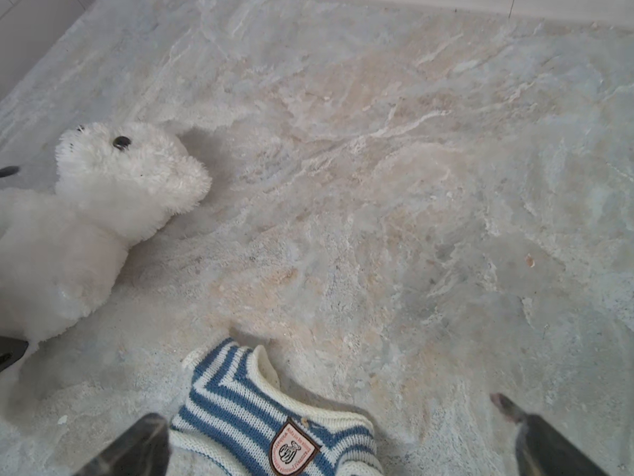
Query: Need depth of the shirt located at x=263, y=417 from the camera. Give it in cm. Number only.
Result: 29.3
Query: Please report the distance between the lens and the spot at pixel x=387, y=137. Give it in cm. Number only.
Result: 39.6
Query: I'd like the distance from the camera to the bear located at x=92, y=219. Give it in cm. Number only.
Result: 36.8
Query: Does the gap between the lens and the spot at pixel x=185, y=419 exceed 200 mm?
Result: Yes
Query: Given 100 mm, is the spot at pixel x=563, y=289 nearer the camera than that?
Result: No
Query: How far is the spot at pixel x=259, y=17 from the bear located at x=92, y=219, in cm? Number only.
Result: 36.6
